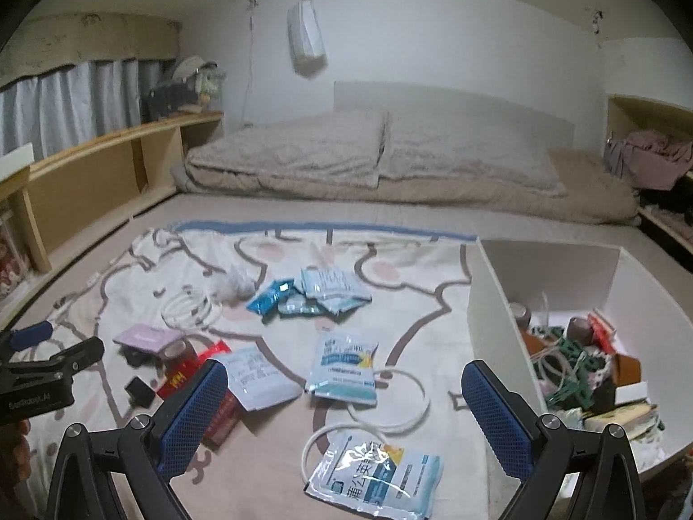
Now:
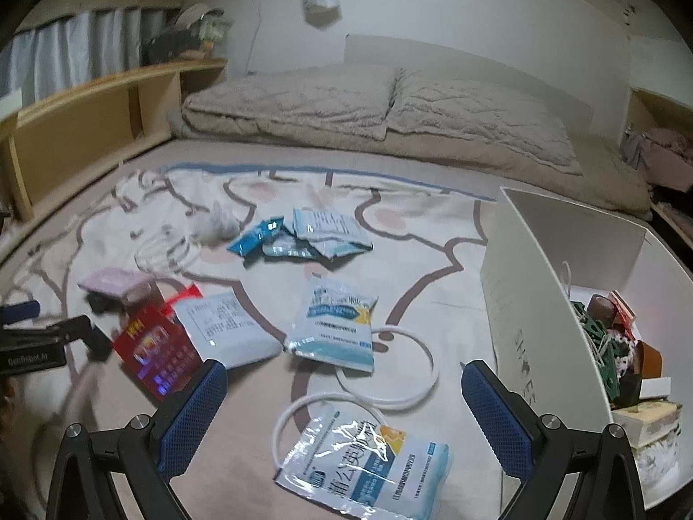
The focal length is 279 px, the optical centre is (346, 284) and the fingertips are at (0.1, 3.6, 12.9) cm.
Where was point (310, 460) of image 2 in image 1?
[331, 474]
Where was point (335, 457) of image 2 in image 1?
[351, 470]
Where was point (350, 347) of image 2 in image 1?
[357, 387]
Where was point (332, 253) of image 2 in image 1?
[337, 308]
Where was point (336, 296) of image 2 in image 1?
[343, 346]
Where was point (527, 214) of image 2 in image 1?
[498, 263]
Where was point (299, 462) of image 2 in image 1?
[323, 476]
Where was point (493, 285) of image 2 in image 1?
[475, 324]
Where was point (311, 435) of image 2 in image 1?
[331, 455]
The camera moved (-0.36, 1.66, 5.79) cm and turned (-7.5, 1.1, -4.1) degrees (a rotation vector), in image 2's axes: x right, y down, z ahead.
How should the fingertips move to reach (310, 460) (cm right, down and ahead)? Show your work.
Match in image 1: (331, 474)
Lens distortion: too large to triangulate
Depth: about 14.7 cm
Right of the camera: about -2.2 cm
Down from the camera: about 11.0 cm
From the fingertips = (right, down, depth) - fingertips = (-2.2, 11.0, 14.7) - (0.1, 3.6, 12.9) = (-2.3, 7.4, 1.8) cm
Is that point where the fingertips would close? no
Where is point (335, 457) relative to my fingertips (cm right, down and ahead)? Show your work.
Match in image 1: (351, 470)
Lens distortion: too large to triangulate
Depth: about 14.8 cm
Right of the camera: about -0.7 cm
Down from the camera: about 10.7 cm
From the fingertips = (right, down, depth) - fingertips = (-0.7, 10.7, 14.8) - (0.1, 3.6, 12.9) = (-0.8, 7.1, 1.9) cm
Is that point where the fingertips would close? no
